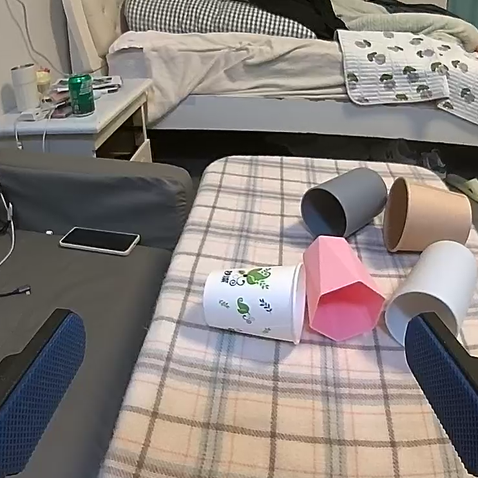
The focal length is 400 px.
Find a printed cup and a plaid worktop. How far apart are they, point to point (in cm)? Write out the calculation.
Printed cup: pixel (252, 299), depth ≈ 31.9 cm
Plaid worktop: pixel (310, 437), depth ≈ 25.8 cm
Difference across the image ≈ 10.6 cm
Depth difference = 31.9 - 25.8 = 6.1 cm
Total distance = √(difference across the image² + depth difference²) = √(10.6² + 6.1²) = 12.2 cm
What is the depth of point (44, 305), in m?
0.63
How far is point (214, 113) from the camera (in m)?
1.45
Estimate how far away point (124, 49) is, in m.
1.39
